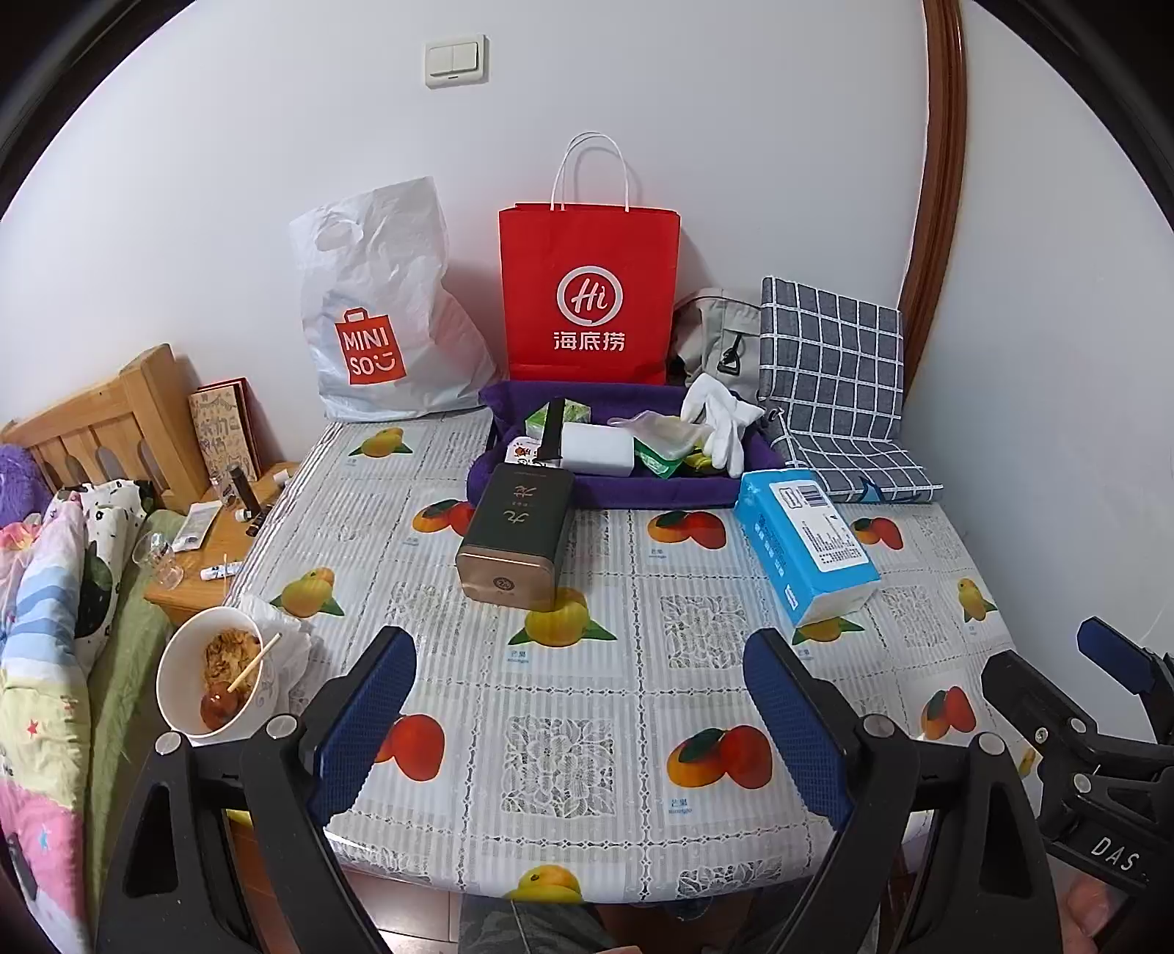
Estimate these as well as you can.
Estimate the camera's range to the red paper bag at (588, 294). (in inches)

roughly 21.2 inches

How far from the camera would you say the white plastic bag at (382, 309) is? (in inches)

roughly 17.7 inches

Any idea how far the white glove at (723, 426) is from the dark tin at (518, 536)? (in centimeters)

roughly 27.0 centimeters

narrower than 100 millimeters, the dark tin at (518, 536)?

yes

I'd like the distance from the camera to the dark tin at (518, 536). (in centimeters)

roughly 36.1 centimeters

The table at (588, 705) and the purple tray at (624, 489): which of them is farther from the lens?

the purple tray

